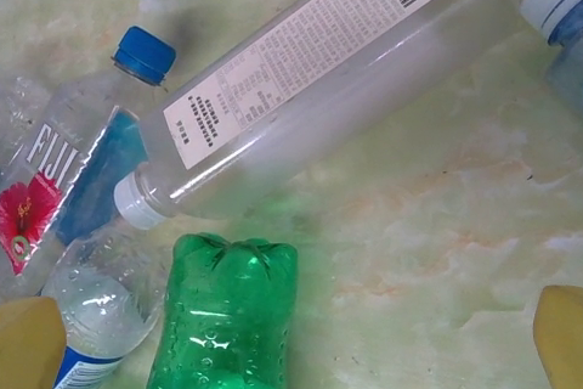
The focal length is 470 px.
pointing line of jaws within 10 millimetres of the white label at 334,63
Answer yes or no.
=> no
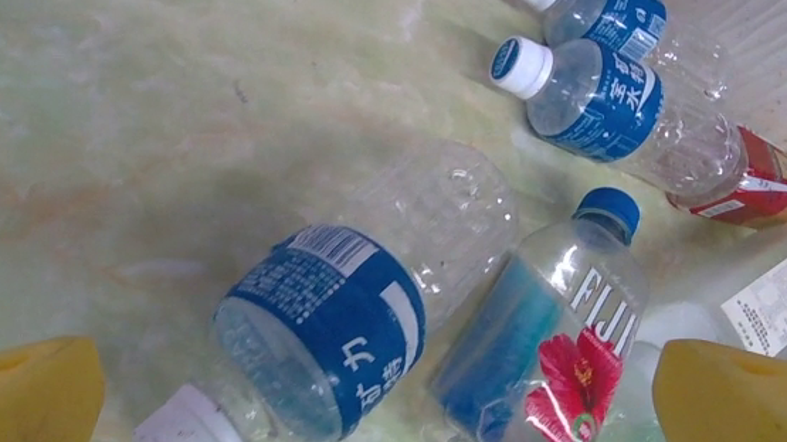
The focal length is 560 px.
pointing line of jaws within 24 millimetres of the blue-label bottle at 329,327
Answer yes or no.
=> no
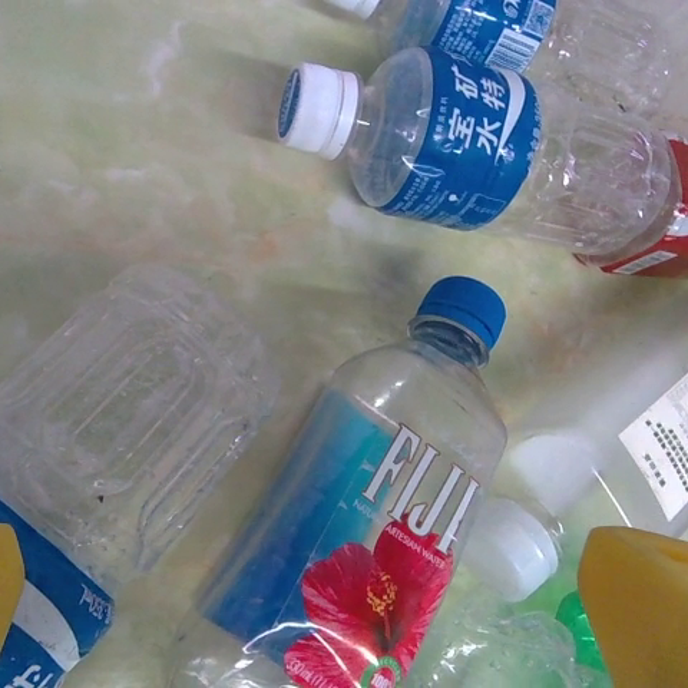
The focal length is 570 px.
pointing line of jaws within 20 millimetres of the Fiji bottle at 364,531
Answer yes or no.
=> no
